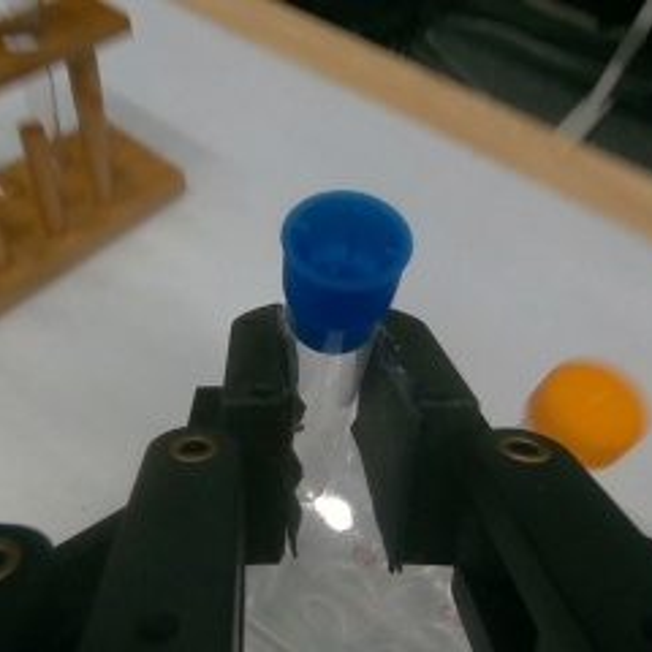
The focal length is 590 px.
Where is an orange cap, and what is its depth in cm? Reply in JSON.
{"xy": [590, 408], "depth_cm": 11.8}
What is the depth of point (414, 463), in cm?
7.5
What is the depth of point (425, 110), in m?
0.426
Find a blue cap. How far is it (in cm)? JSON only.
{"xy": [343, 264], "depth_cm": 6.4}
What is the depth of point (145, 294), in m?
0.277
